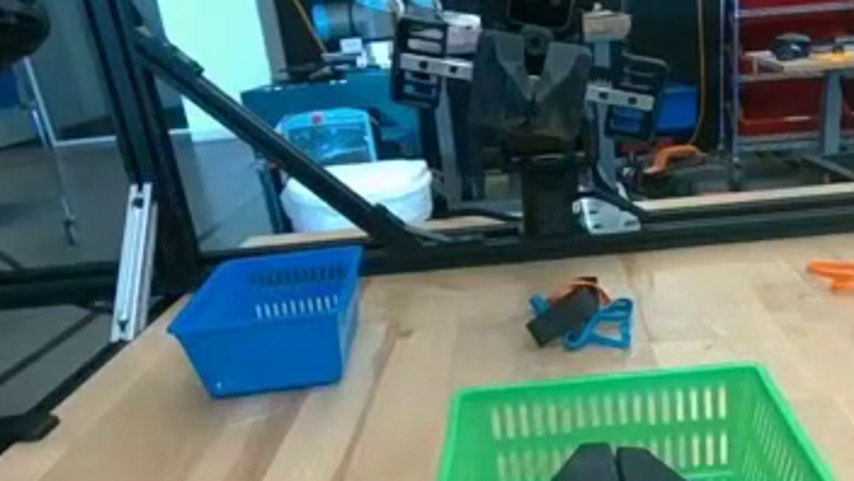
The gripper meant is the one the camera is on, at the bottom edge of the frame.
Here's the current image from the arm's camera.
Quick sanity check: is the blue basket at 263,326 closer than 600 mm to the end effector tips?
Yes.
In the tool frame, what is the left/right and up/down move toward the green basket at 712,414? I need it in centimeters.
7 cm to the right / 11 cm down.
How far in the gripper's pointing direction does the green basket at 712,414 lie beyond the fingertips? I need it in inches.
10 in.
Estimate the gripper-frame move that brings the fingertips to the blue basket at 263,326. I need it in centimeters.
19 cm to the left / 11 cm down / 38 cm forward.
